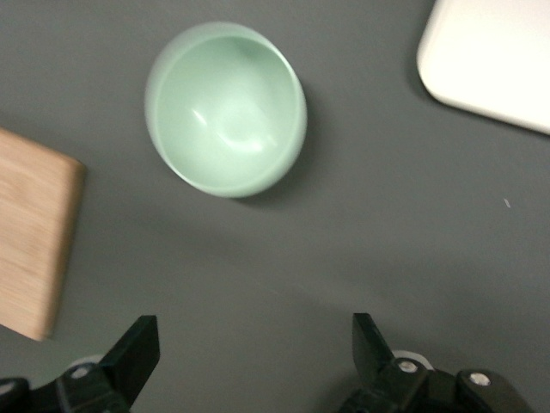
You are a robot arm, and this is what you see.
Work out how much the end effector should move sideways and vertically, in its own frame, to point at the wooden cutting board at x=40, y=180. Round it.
The gripper should go 26 centimeters to the left and 8 centimeters up.
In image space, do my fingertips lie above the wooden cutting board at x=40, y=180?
No.
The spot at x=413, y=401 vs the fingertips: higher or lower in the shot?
In the shot, the spot at x=413, y=401 appears lower than the fingertips.
